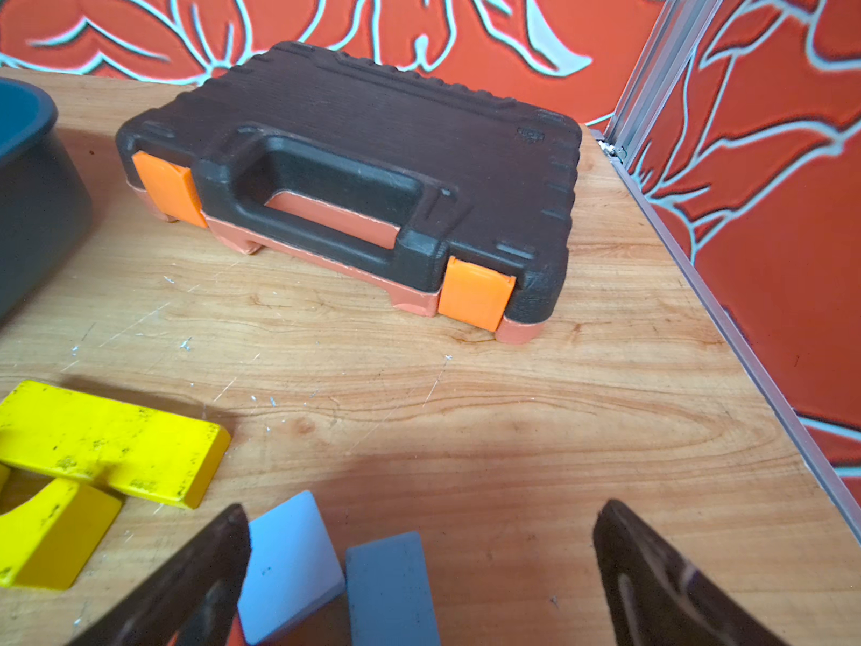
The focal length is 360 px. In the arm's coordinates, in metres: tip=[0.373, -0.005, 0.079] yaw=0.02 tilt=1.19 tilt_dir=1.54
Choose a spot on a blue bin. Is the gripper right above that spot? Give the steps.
Blue bin: at (4, 196)
Spot straight below the gripper: (412, 561)
Error right in the picture ~ -0.193 m
Error up in the picture ~ 0.119 m
Picture right, in the arm's axes = (cos(yaw), sin(yaw)) = (cos(0.02), sin(0.02)) = (1.000, 0.020)
Picture up, in the arm's axes = (-sin(yaw), cos(yaw)) = (-0.020, 1.000)
Move = error right * picture right + error up * picture up = -0.193 * (1.000, 0.020) + 0.119 * (-0.020, 1.000) = (-0.195, 0.115) m
Target = tip + move = (0.373, -0.005) + (-0.195, 0.115) = (0.178, 0.110) m
Distance to move = sqrt((-0.195)**2 + 0.115**2) = 0.226 m
Lined up (within 0.02 m)? 0.226 >= 0.02, so no
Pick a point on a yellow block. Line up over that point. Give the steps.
Yellow block: at (54, 432)
Spot straight below the gripper: (412, 561)
Error right in the picture ~ -0.148 m
Error up in the picture ~ 0.038 m
Picture right, in the arm's axes = (cos(yaw), sin(yaw)) = (cos(0.02), sin(0.02)) = (1.000, 0.020)
Picture up, in the arm's axes = (-sin(yaw), cos(yaw)) = (-0.020, 1.000)
Move = error right * picture right + error up * picture up = -0.148 * (1.000, 0.020) + 0.038 * (-0.020, 1.000) = (-0.149, 0.035) m
Target = tip + move = (0.373, -0.005) + (-0.149, 0.035) = (0.224, 0.030) m
Distance to move = sqrt((-0.149)**2 + 0.035**2) = 0.153 m
Lined up to begin with (within 0.02 m)? 0.153 >= 0.02, so no
